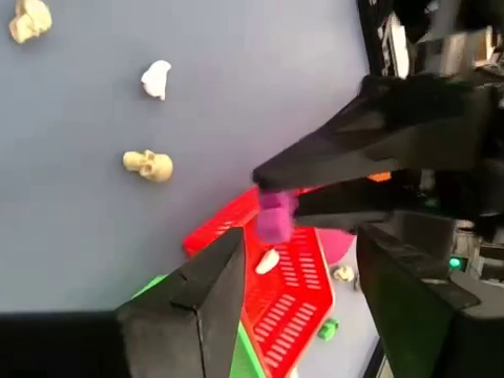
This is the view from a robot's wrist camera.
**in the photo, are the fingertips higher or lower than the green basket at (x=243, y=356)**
Higher.

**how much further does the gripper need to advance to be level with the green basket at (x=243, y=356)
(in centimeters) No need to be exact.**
10 cm.

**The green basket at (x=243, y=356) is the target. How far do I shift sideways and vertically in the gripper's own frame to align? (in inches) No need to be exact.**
Left 1 in / down 6 in.

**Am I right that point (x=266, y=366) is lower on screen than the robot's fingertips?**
Yes.

